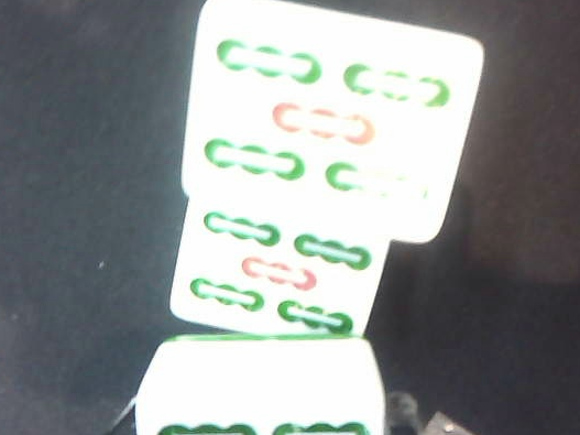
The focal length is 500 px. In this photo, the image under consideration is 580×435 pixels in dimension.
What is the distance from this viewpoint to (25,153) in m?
0.13

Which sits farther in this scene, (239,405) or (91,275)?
(91,275)

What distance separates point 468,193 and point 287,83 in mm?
62

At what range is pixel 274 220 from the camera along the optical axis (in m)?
0.11

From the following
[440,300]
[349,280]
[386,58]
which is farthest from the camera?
[440,300]

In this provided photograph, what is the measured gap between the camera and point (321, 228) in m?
0.11

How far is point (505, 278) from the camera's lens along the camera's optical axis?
0.414 feet

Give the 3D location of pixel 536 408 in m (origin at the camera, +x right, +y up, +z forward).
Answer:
(0.067, -0.052, 0.133)

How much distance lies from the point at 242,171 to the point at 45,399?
0.343 feet

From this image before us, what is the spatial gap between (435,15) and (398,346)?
0.08 meters

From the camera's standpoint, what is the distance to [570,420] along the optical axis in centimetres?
13.3

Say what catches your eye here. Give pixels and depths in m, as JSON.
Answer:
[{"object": "held tile", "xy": [259, 393], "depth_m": 0.090}]

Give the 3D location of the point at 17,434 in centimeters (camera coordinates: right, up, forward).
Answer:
(-8.0, -6.3, 15.0)

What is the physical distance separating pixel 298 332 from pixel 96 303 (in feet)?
0.19

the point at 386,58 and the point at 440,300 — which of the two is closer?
the point at 386,58

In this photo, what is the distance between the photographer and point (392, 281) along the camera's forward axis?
129mm

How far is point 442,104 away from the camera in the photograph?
3.14 inches

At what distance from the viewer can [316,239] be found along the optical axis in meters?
0.11
